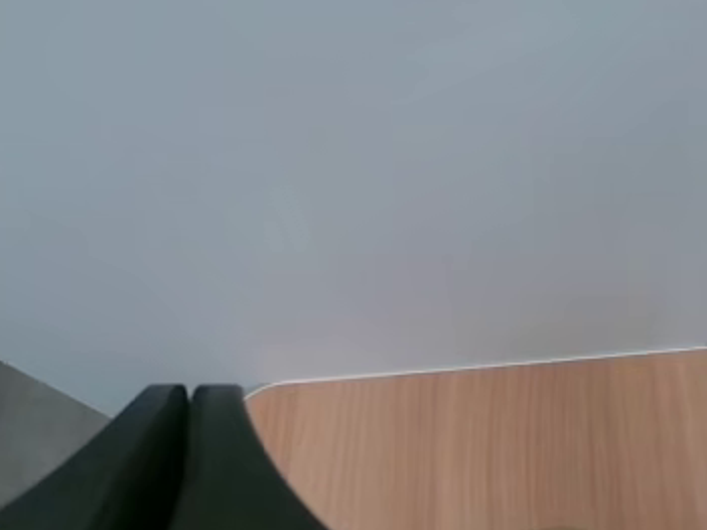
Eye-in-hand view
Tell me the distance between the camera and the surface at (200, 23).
around 8.8 inches
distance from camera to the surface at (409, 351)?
around 17.1 inches
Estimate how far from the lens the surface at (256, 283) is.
around 15.1 inches
